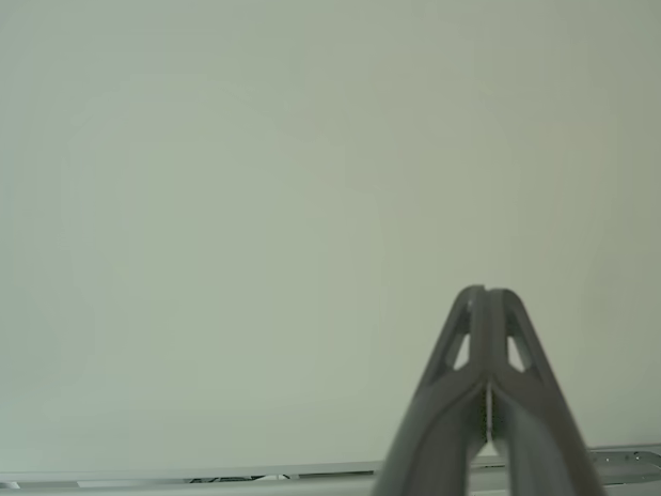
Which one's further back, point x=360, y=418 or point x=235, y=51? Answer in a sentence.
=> Point x=360, y=418 is further away.
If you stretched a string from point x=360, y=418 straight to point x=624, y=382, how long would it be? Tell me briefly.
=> 43.1 cm or so.
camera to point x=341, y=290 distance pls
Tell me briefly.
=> 73.7 cm.
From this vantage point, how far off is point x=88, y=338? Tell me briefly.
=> Estimated at 82.8 cm.
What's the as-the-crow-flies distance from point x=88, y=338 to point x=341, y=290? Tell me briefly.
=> ~36.2 cm
